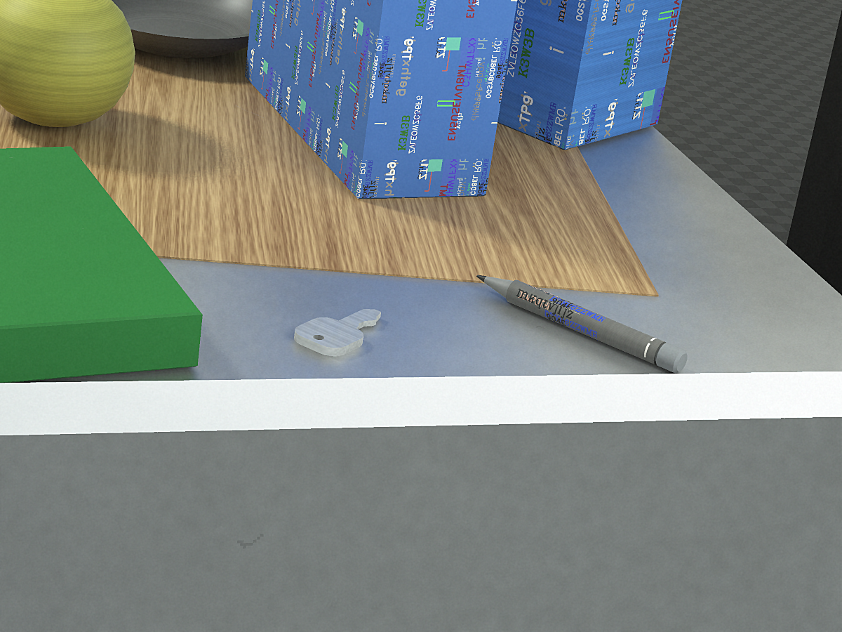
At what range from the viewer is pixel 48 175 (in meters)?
0.712

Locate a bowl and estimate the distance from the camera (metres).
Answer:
[189,24], 0.968 metres

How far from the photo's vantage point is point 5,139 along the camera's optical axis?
2.614 ft

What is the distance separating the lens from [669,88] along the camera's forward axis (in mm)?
3547

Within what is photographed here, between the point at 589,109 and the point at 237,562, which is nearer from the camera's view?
the point at 237,562

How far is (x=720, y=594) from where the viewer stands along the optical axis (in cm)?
40.3

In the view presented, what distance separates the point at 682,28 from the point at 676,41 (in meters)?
0.107

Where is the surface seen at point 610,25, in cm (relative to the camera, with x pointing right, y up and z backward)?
(8.7, 13.4, -87.1)

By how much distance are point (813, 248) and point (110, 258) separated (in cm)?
167.6

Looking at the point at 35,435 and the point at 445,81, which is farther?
the point at 445,81

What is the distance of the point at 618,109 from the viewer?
2.964ft

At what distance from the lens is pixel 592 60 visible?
0.870 m

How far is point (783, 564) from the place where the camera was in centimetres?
40.4

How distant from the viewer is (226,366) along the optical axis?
2.088ft

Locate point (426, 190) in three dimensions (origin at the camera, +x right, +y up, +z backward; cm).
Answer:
(0.3, 5.3, -80.0)

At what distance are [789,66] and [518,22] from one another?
9.907ft

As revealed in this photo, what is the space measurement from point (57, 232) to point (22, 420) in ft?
1.084

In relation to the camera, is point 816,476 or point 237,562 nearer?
point 237,562

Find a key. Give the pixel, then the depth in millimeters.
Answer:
[335, 333], 664 millimeters
